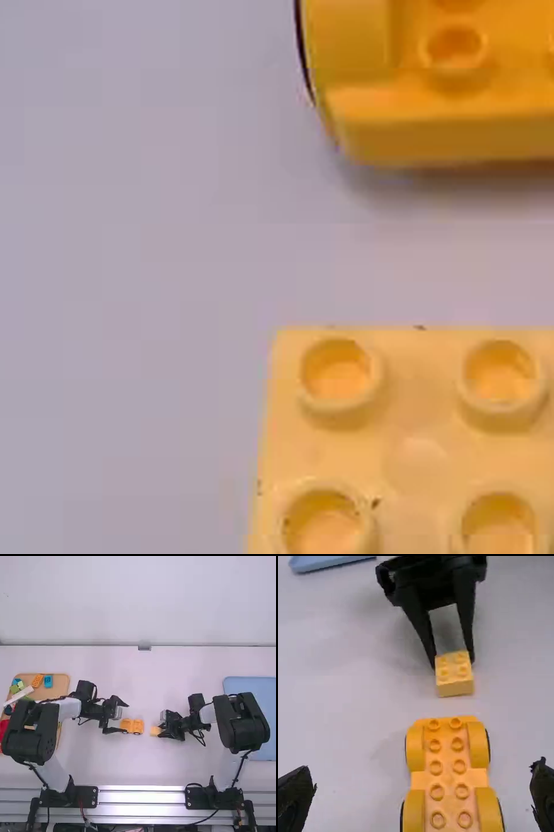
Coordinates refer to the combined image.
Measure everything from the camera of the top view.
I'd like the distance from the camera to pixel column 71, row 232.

155 millimeters

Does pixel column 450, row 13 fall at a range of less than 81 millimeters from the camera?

No

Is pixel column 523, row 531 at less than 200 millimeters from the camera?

Yes

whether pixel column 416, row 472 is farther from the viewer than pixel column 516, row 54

No

